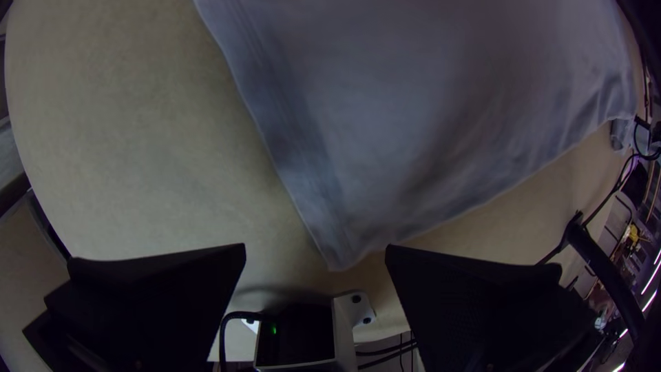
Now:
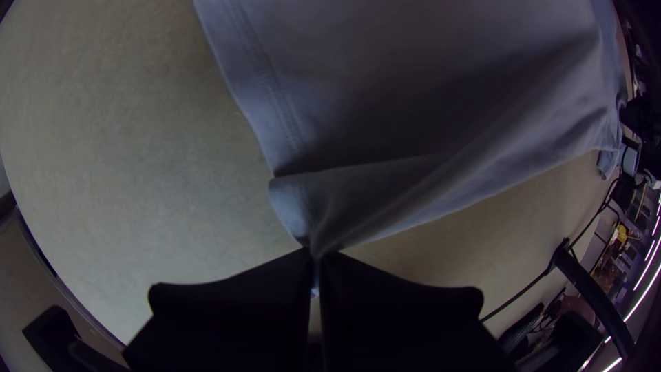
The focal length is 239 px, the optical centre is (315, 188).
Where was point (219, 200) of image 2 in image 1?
[193, 125]
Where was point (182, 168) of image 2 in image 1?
[163, 98]
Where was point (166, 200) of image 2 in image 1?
[147, 132]
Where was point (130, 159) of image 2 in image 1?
[121, 97]
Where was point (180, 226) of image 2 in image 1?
[159, 157]
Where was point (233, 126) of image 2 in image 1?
[207, 54]
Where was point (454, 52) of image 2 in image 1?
out of view
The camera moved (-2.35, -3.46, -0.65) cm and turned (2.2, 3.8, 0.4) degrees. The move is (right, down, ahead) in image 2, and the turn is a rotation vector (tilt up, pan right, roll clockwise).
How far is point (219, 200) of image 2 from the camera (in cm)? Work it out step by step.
Match in image 1: (193, 125)
Lens distortion: too large to triangulate
Depth ≈ 11.5 cm
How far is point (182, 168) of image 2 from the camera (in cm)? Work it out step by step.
Match in image 1: (163, 98)
Lens distortion: too large to triangulate
Depth ≈ 10.6 cm
